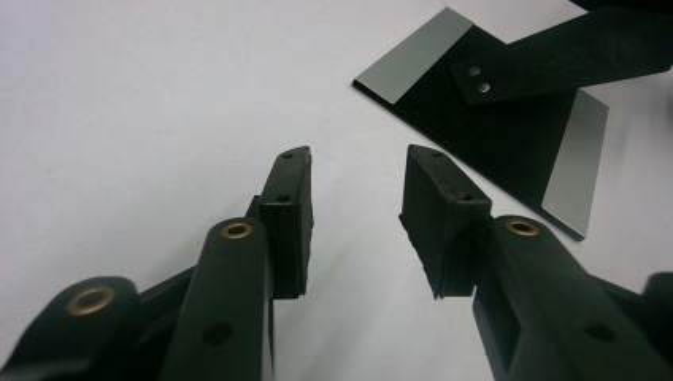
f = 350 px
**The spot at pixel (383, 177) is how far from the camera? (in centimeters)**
approximately 18.0 cm

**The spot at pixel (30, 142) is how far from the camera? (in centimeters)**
approximately 13.7 cm

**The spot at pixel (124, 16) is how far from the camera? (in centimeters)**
approximately 19.2 cm

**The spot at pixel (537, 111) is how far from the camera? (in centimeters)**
approximately 24.6 cm

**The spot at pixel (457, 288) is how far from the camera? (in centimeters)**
approximately 8.7 cm

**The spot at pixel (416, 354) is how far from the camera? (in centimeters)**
approximately 13.4 cm

